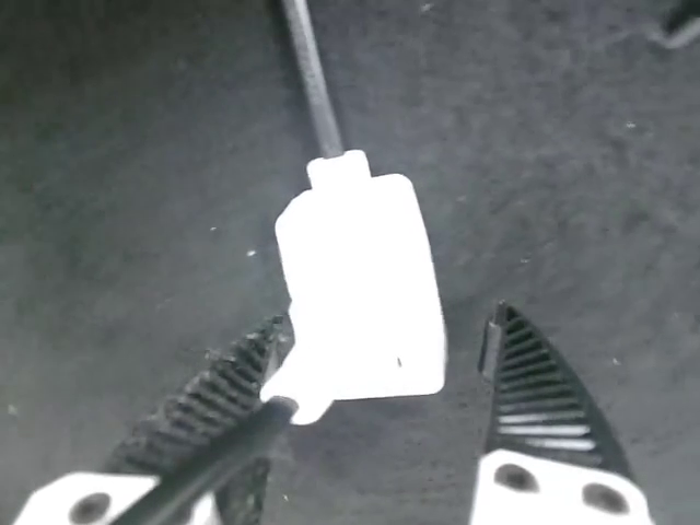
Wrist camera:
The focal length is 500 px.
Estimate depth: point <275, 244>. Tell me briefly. 12.3cm from the camera.
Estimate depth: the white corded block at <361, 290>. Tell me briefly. 11.9cm from the camera.
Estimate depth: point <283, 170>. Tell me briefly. 11.5cm from the camera.
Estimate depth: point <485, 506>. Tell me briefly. 7.1cm from the camera.
